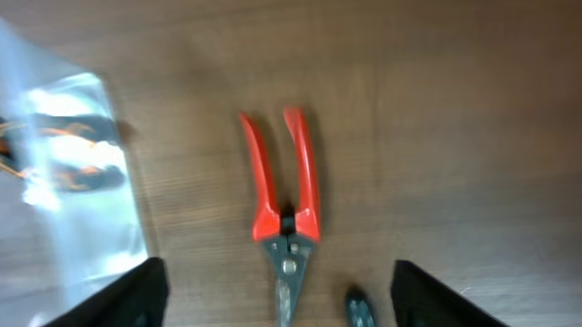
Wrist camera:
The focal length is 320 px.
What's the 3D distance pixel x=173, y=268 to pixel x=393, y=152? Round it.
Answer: 19 centimeters
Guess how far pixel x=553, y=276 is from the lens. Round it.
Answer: 25 centimeters
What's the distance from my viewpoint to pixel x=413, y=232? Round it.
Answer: 25 centimeters
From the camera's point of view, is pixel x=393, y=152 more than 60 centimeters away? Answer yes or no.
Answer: No
